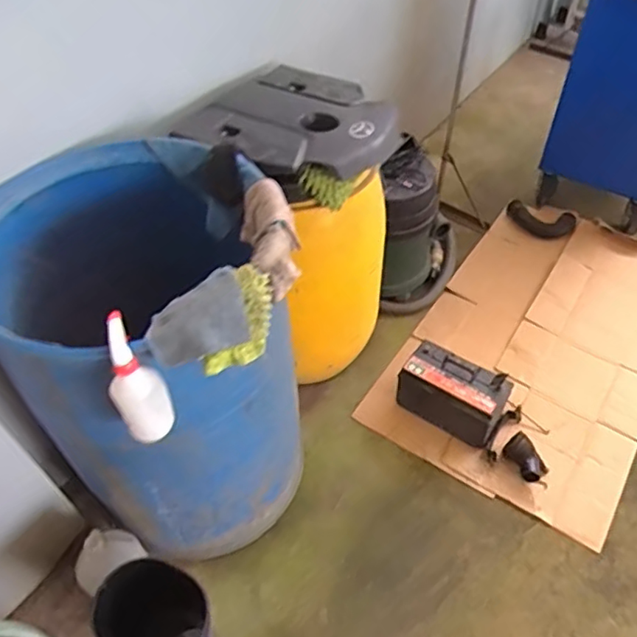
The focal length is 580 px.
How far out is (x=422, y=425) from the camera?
5.750 feet

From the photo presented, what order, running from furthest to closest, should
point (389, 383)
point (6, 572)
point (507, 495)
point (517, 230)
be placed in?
point (517, 230)
point (389, 383)
point (507, 495)
point (6, 572)

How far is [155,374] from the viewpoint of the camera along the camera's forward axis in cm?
92.8

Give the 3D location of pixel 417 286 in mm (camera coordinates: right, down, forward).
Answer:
(367, -119, 2109)

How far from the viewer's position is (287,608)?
1470 millimetres

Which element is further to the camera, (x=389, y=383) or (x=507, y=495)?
(x=389, y=383)

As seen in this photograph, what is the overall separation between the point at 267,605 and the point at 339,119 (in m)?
1.220

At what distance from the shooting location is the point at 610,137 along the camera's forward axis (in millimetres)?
2177

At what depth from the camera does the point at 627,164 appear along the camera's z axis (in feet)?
7.232

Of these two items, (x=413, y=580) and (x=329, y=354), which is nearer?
(x=413, y=580)

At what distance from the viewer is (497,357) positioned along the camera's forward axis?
194.9 cm

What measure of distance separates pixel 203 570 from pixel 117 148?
3.478ft

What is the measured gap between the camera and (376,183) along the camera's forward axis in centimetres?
144.2

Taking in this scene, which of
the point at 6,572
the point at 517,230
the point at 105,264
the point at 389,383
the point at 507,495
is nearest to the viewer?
the point at 105,264

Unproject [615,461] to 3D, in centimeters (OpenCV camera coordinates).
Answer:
(88.1, 42.4, 166.9)

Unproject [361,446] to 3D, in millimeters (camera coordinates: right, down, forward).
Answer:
(131, 383, 1730)

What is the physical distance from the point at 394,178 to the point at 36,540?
1.441 metres

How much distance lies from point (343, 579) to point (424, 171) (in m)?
1.297

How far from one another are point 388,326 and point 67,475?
112.4cm

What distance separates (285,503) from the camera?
5.274ft

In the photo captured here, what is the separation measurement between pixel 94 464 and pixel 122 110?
2.622 feet

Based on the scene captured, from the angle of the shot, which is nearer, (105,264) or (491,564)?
(105,264)

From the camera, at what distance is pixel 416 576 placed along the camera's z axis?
4.938 ft
